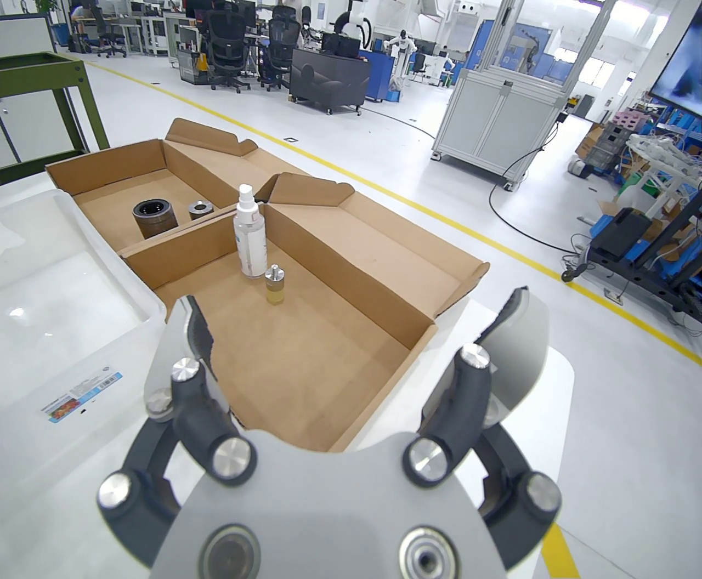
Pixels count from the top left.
The sleeve at (x=155, y=219) — depth?
Answer: 0.369 m.
What's the extra depth of pixel (x=216, y=261) beyond the fitting at (x=274, y=285)?
Answer: 0.063 m.
is the bottle at (x=249, y=242) more distant from the lens than pixel (x=293, y=565)
(yes/no)
Answer: Yes.
